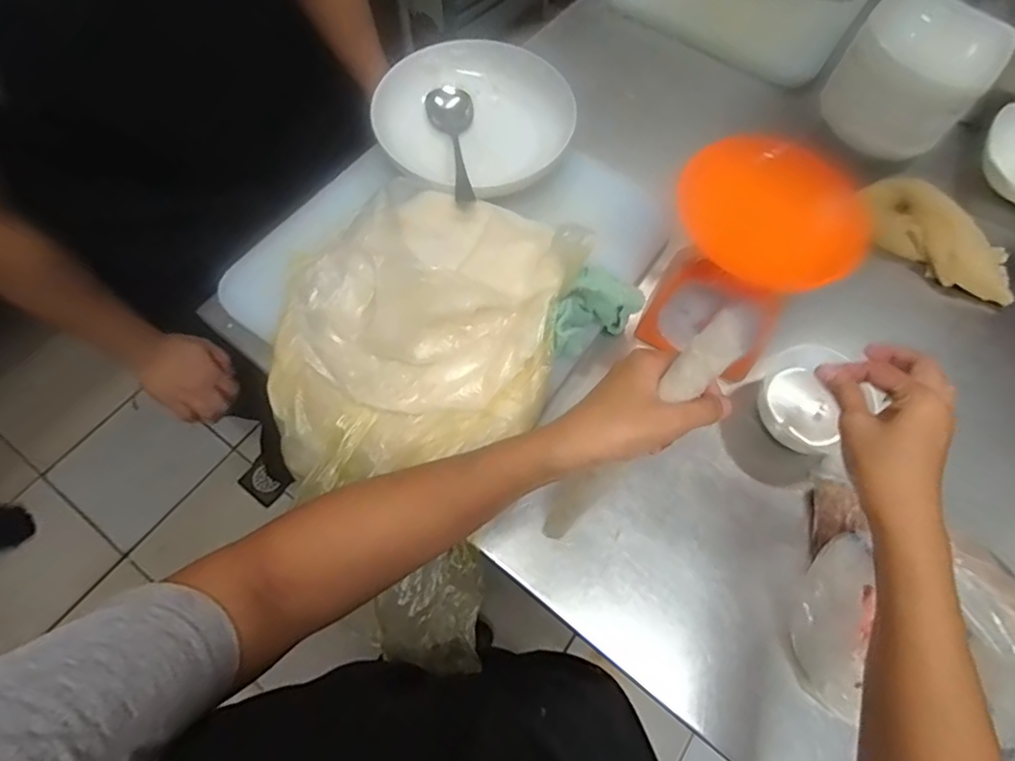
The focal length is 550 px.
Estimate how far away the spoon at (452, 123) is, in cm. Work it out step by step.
Opposite edges: (435, 88), (473, 203)
Physical span parallel to the image plane ~ 13.4 cm
Span in the image = sqrt((473 - 435)**2 + (203 - 88)**2) = 121 px
Depth = focal length * physical span / span in the image = 550 * 13.4 / 121 = 60.9 cm
